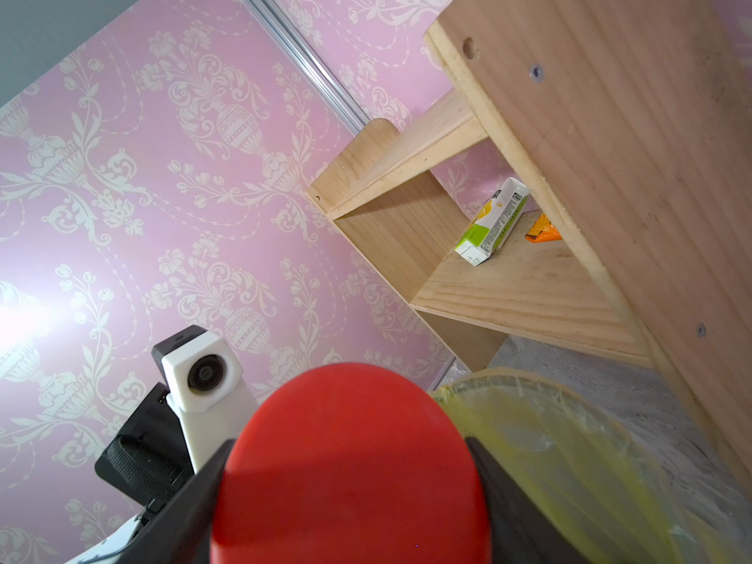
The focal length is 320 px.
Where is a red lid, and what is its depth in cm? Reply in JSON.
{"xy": [350, 482], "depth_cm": 7.6}
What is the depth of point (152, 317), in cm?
61.4
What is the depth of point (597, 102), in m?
0.195
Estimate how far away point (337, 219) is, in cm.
54.6
